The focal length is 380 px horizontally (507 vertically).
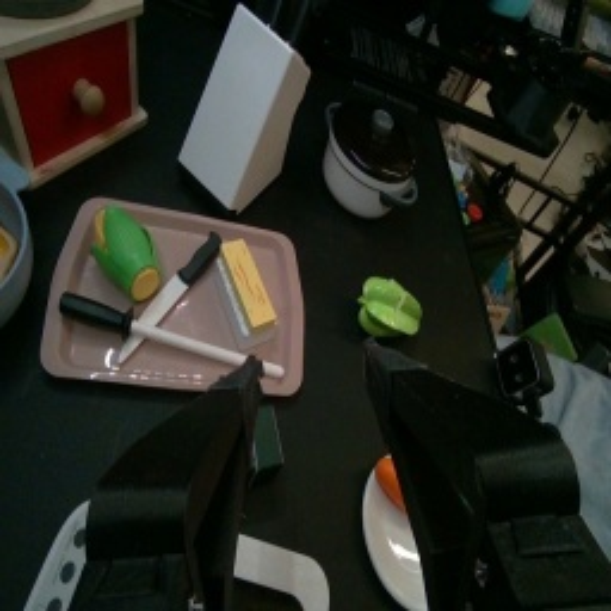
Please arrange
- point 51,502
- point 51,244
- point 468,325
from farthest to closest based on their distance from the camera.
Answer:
1. point 468,325
2. point 51,244
3. point 51,502

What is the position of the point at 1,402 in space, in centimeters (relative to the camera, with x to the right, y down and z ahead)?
(-24.7, 5.7, 30.0)

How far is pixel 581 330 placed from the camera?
939mm

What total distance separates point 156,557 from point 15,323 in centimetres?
36.1

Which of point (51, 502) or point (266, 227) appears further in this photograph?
point (266, 227)

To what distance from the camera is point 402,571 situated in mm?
322

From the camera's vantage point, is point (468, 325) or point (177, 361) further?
point (468, 325)

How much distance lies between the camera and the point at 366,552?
0.33 metres

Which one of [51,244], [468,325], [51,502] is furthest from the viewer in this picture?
[468,325]

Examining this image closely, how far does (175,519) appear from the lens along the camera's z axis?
5.6cm

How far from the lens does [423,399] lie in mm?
74

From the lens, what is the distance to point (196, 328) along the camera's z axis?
1.225 ft

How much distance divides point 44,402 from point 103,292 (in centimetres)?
9.1

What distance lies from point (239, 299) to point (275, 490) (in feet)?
0.46

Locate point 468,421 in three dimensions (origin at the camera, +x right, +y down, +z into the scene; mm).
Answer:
(28, 15, 65)

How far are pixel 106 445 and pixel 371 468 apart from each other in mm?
239

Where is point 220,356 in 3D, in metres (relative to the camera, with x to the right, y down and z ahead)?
(-0.082, 0.035, 0.359)

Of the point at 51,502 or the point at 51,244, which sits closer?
the point at 51,502

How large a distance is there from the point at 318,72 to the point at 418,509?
0.67 meters

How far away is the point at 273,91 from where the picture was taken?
0.39 m

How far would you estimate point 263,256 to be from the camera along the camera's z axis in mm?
442

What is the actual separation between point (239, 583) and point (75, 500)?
0.447 ft

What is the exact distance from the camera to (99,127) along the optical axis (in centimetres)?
43.1
